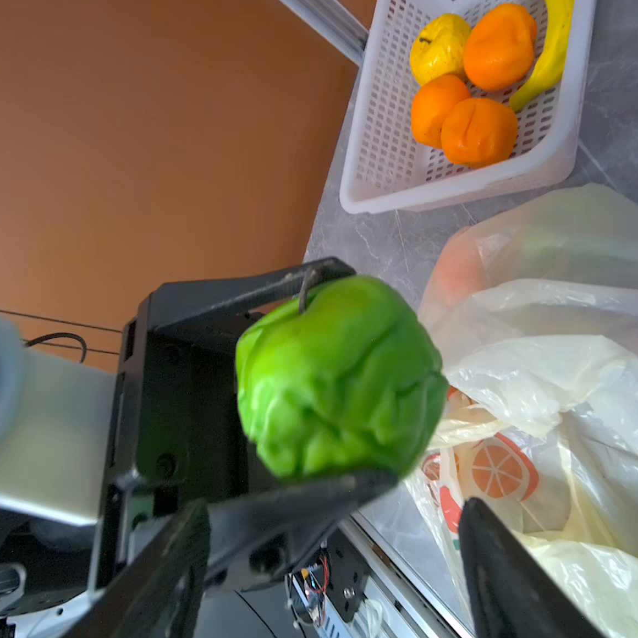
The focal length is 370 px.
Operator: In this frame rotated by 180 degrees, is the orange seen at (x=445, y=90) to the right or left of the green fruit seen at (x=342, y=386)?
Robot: left
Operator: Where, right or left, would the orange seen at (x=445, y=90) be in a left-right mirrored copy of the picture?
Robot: left
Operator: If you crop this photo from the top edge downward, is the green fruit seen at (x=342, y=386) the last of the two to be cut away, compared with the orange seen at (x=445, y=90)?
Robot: yes
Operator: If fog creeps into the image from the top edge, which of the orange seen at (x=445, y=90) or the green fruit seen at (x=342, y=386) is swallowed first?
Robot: the orange
